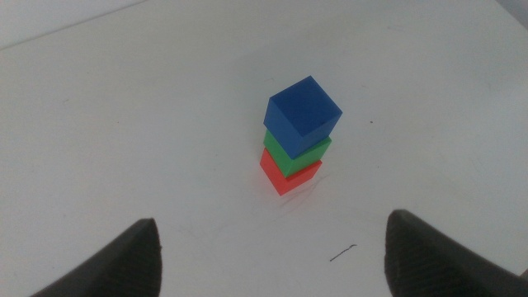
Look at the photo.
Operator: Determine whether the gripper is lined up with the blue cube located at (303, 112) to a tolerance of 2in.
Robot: Yes.
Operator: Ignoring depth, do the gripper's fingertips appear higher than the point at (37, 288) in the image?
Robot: Yes.
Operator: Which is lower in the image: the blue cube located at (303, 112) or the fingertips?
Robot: The fingertips.
